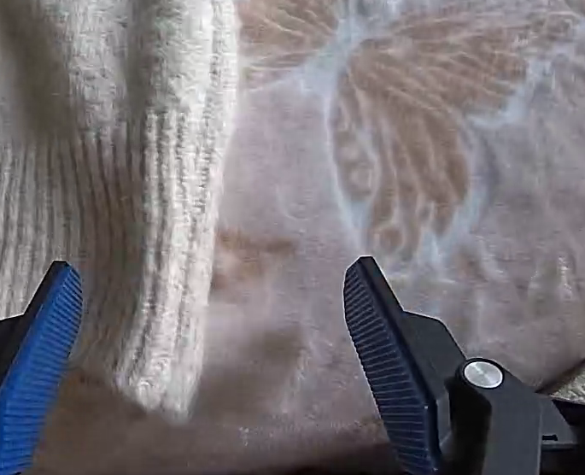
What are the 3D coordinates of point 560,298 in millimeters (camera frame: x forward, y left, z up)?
(126, -70, -18)

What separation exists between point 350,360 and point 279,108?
0.252 feet

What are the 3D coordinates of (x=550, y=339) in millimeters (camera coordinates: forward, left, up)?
(125, -67, -29)

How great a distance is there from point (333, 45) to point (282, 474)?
0.425 ft

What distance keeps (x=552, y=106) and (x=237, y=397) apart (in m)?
0.120

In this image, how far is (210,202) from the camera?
0.473 ft

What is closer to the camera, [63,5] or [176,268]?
[176,268]

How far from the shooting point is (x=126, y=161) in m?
0.144

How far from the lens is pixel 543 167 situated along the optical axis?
0.135 metres

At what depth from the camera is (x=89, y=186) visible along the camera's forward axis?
15.0 cm

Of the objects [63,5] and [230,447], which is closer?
[230,447]

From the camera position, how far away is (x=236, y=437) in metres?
0.134

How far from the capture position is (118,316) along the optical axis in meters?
0.137

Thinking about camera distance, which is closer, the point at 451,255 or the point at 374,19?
the point at 451,255

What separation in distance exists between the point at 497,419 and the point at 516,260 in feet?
0.222

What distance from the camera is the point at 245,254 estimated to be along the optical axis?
14.7 cm

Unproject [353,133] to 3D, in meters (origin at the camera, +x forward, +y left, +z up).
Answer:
(0.149, -0.018, 0.029)

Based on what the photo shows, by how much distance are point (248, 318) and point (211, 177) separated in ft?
0.132

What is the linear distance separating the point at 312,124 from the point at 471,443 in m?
0.105

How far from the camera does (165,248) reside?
0.137 metres

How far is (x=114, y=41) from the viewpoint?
0.161 metres
